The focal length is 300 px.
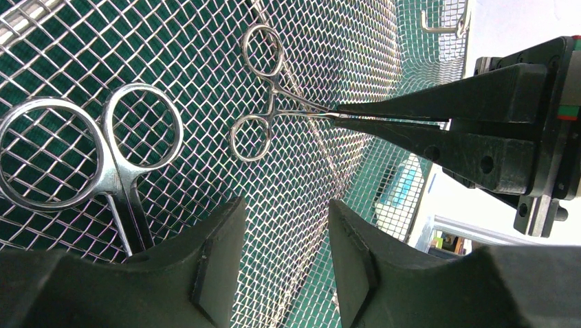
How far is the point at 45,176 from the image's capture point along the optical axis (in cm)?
9.3

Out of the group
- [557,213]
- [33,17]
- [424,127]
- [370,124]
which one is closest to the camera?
[33,17]

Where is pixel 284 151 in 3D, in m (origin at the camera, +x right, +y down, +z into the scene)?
(-0.004, -0.008, 0.195)

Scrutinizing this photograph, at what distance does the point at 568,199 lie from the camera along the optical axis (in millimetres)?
115

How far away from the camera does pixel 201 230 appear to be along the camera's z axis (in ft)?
0.332

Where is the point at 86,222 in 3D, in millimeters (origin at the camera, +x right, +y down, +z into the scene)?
(-72, 21, 106)

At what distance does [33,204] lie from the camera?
8.8cm

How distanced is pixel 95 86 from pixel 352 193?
241 millimetres

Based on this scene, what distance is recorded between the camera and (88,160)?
102mm

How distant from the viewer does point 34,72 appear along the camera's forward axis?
8.6 centimetres

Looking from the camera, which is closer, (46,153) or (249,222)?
(46,153)

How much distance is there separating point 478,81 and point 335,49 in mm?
103

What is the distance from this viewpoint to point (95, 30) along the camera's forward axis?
96mm

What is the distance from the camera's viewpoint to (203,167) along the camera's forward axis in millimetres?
144

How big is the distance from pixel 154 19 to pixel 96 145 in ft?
0.163

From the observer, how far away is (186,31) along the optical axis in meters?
0.122

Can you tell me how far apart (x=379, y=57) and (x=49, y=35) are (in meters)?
0.250

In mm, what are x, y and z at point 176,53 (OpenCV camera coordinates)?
(-45, -44, 120)

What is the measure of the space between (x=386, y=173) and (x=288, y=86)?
0.685 ft

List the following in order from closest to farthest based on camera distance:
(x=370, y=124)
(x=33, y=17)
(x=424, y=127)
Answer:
(x=33, y=17), (x=424, y=127), (x=370, y=124)

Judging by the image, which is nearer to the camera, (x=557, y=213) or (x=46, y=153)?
(x=46, y=153)

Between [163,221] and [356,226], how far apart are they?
0.272 ft

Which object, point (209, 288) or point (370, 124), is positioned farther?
point (370, 124)
